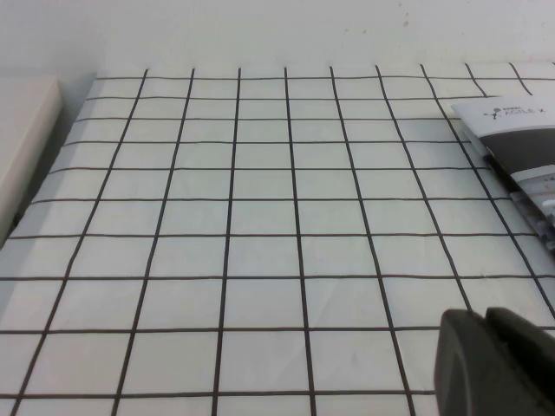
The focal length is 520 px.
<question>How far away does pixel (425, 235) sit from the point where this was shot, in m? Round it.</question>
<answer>Relative to the camera, pixel (425, 235) sits at a depth of 0.36m.</answer>
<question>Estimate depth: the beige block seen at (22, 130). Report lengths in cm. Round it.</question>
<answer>The beige block seen at (22, 130) lies at roughly 46cm from the camera.</answer>
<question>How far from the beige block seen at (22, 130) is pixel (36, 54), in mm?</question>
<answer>Taking depth into account, pixel (36, 54) and the beige block seen at (22, 130) are 110mm apart.</answer>
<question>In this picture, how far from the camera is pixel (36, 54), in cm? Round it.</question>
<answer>The z-distance from the camera to pixel (36, 54) is 52cm.</answer>
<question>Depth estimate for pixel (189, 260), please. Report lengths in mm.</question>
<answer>From the lens, pixel (189, 260) is about 341mm away.</answer>
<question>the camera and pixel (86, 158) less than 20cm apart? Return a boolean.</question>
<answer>false</answer>
